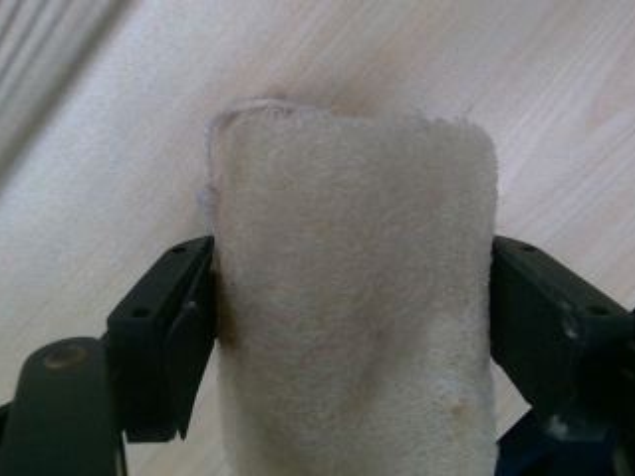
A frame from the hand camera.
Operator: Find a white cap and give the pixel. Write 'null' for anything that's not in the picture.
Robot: null
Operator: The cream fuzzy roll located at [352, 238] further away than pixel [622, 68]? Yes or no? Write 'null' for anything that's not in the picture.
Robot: No.
